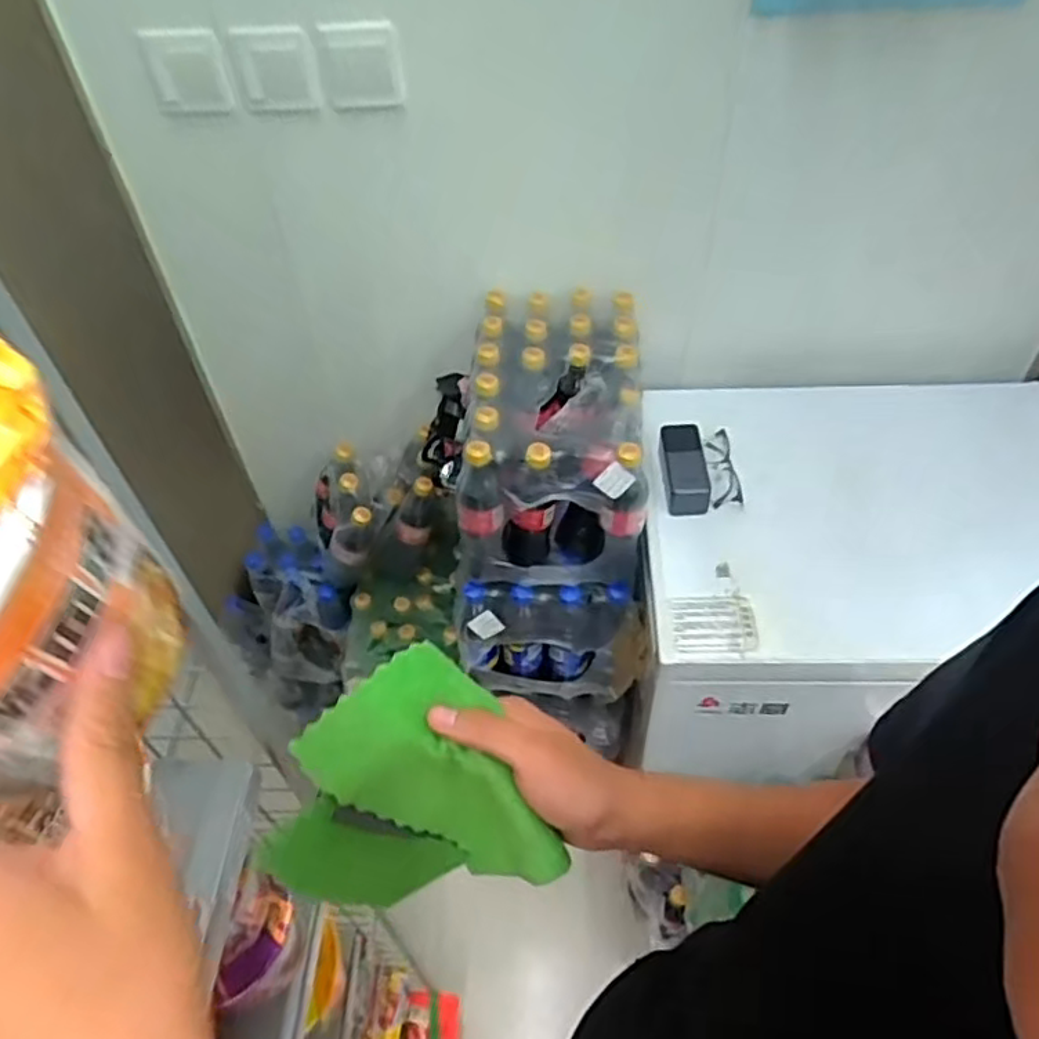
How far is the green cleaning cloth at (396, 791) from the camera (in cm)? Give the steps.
Edge pixels: (259, 857), (571, 857)
Actual size: about 18.9 cm
Size in pixels = 571 - 259 = 312 px
Focal length: about 790 px
Distance = focal length * actual size / size in pixels = 790 * 18.9 / 312 = 47.9 cm
